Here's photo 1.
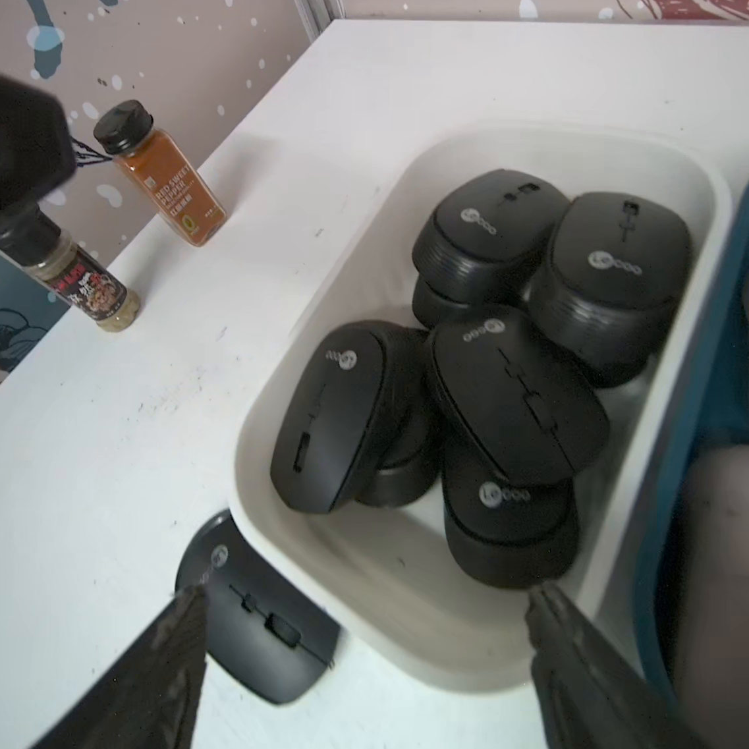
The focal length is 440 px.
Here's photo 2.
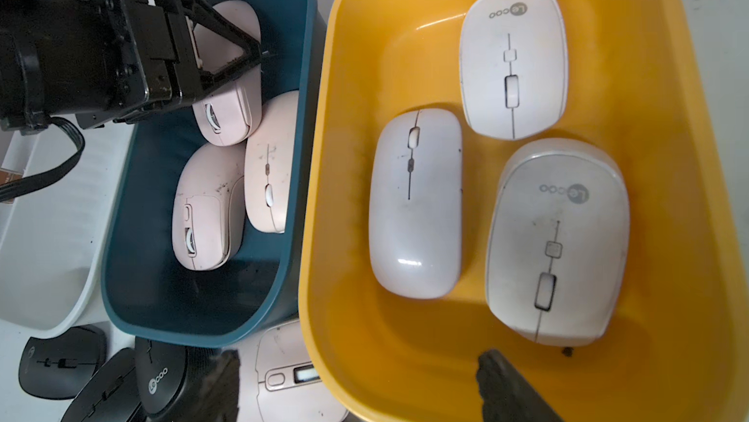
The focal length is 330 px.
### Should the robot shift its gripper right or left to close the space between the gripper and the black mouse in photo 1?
Right

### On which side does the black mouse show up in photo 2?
Left

